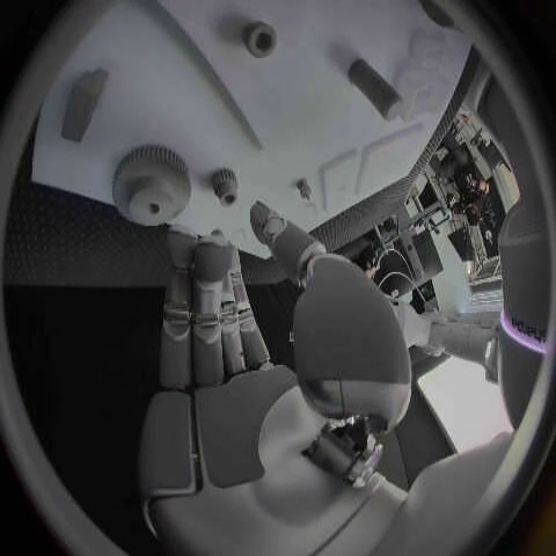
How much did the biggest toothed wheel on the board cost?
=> I can't tell its price from the photo.
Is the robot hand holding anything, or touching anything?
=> It isn't holding anything, though its fingertips are close to the board and may be touching it.
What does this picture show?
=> A fisheye view shows a grey robotic hand with its fingers near a pale board that has gears and other parts on it, with a cluttered room in the background.
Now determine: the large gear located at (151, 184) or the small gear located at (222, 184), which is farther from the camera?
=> The small gear, by depth.
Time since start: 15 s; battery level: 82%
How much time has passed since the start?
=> 15 seconds have passed since the start.
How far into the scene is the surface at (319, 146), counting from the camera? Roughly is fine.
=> I'd say 5 in.
